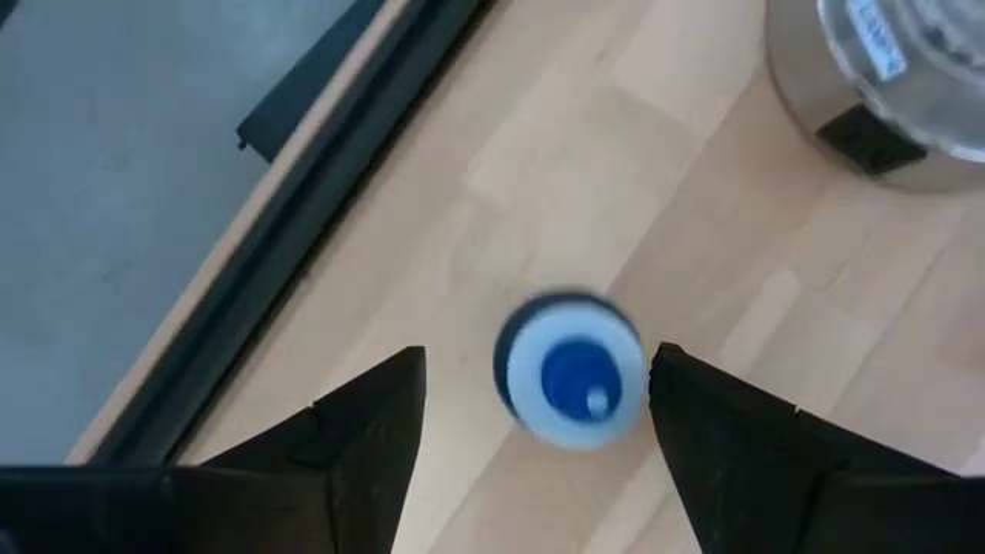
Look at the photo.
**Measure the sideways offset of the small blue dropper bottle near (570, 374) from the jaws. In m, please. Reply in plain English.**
Probably 0.004 m right.

